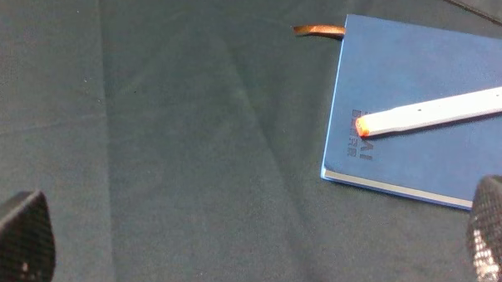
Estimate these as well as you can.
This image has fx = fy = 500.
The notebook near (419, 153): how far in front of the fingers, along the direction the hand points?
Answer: 21.8 centimetres
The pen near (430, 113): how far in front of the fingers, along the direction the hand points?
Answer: 23.4 centimetres
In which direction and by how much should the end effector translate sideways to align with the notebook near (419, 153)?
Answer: right 12.7 centimetres
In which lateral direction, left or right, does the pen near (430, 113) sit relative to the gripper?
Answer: right
